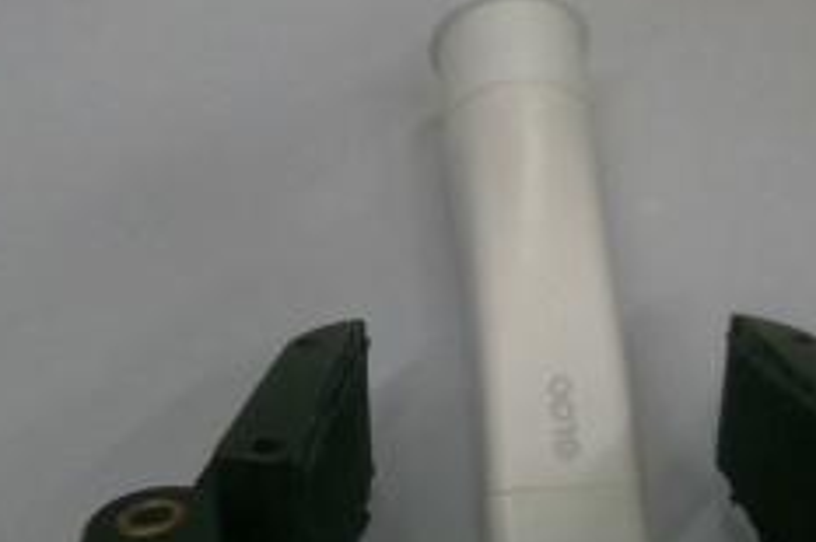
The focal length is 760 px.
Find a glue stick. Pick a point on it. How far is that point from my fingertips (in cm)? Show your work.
Where the fingertips would meet: at (534, 383), depth ≈ 11.4 cm
Glue stick: at (541, 288), depth ≈ 10.2 cm
Ahead = object depth - fingertip depth = 10.2 - 11.4 = -1.2 cm
Right of the fingertips ≈ 0.0 cm
Down from the fingertips ≈ -1.3 cm
Distance = sqrt(ahead^2 + right^2 + down^2) = sqrt((-1.2)^2 + 0.0^2 + (-1.3)^2) = 1.8 cm
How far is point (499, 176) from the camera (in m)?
0.109
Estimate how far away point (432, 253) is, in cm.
12.7
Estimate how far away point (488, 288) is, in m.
0.103
